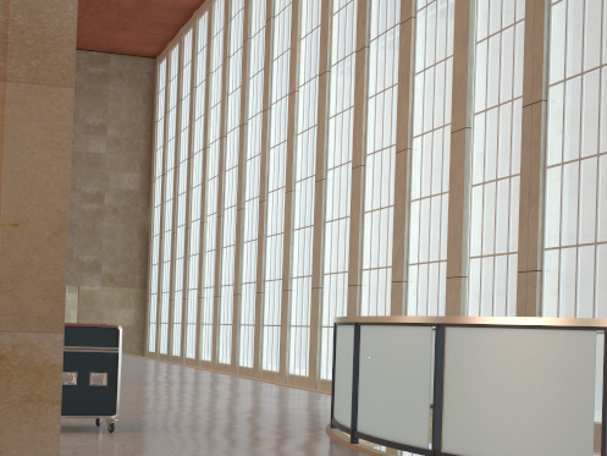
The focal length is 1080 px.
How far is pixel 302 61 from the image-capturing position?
38.3 meters

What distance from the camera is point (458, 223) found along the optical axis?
84.1ft

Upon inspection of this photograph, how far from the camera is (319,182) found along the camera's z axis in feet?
116

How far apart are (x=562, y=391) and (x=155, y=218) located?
5306cm

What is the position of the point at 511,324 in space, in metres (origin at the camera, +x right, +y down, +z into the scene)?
(2.21, 1.03, 11.51)

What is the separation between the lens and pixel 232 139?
46906mm

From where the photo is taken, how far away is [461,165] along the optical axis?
25754 millimetres

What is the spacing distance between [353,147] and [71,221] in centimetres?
3340

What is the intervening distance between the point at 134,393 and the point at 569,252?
397 inches

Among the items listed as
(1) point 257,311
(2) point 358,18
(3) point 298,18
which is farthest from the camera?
(1) point 257,311

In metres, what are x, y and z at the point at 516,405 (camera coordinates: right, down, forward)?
(2.25, 1.88, 11.39)

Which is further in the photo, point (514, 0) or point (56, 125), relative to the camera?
point (514, 0)

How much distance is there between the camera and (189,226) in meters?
53.6

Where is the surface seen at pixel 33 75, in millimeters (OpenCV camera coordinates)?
(-2251, -1267, 9085)

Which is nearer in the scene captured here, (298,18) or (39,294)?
(39,294)

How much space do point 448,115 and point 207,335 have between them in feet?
81.9

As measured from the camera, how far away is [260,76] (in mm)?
43307

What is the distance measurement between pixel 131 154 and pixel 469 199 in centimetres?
4093

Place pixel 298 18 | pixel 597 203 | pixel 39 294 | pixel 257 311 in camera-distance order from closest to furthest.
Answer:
pixel 39 294
pixel 597 203
pixel 298 18
pixel 257 311

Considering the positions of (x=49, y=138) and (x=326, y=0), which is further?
(x=326, y=0)

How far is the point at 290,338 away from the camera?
37.6 metres

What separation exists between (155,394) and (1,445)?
15.6 m

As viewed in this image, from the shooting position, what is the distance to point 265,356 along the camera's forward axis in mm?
40313
